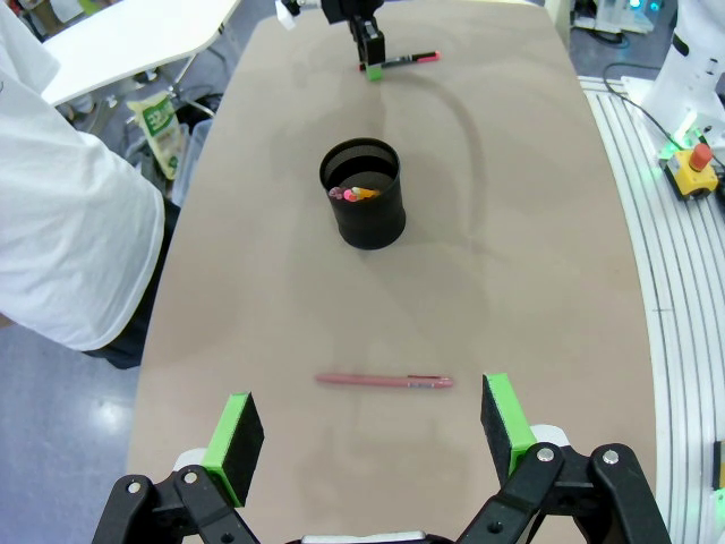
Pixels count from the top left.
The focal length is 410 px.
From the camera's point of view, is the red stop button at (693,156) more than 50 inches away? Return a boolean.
False
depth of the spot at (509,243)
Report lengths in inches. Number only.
17.9
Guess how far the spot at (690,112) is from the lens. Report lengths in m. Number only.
0.545
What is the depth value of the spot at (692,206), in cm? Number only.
57.5
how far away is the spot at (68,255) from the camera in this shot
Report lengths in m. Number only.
0.485
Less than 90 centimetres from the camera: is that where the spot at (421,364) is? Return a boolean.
True
